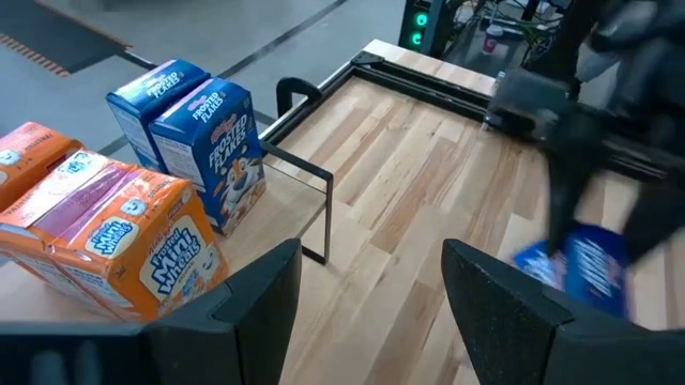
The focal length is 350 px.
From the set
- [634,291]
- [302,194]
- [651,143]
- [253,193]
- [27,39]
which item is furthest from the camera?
[27,39]

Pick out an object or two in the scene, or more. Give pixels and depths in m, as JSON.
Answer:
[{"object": "orange boxes", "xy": [118, 235], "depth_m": 0.184}]

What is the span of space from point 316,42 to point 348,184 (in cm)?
242.6

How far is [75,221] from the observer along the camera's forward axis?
0.189 meters

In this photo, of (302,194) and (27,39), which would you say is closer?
(302,194)

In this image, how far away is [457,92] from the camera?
748 mm

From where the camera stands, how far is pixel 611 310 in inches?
6.93

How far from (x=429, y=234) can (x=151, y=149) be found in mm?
388

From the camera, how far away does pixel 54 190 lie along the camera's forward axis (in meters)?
0.200

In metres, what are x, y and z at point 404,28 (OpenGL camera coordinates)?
(0.373, 1.051, -2.170)

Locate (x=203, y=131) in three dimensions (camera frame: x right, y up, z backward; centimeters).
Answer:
(-10.1, 4.6, -24.9)

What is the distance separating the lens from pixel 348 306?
446 mm

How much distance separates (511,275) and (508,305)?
0.034 ft

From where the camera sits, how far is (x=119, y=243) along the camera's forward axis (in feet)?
0.597

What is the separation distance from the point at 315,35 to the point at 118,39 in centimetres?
147.1

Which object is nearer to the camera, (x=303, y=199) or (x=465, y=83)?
(x=303, y=199)

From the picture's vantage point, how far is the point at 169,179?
0.708 ft

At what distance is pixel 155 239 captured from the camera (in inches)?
8.07
